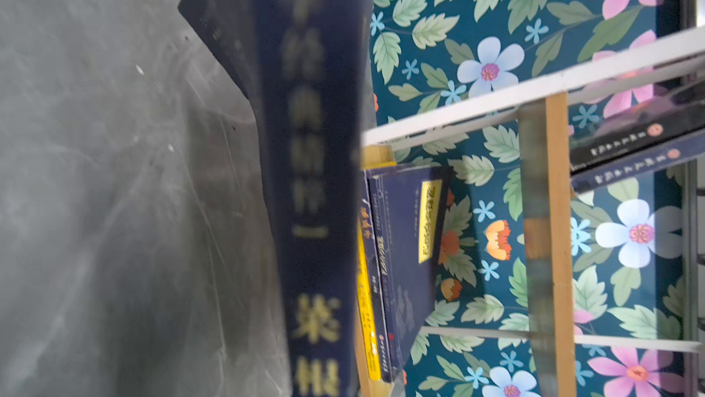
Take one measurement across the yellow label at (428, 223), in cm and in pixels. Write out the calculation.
Physical span ≈ 9.2 cm
Edges: (425, 261), (432, 180)
Span in pixels = √((432 − 425)² + (261 − 180)²) = 81 px
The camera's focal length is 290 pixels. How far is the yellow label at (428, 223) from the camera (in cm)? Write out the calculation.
Depth = focal length × physical span / span in pixels = 290 × 9.2 / 81 = 32.9 cm
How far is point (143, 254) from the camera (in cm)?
15.2
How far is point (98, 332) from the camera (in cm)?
13.3
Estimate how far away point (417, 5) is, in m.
0.485
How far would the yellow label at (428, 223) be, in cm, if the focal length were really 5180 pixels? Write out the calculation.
Depth = focal length × physical span / span in pixels = 5180 × 9.2 / 81 = 588.3 cm
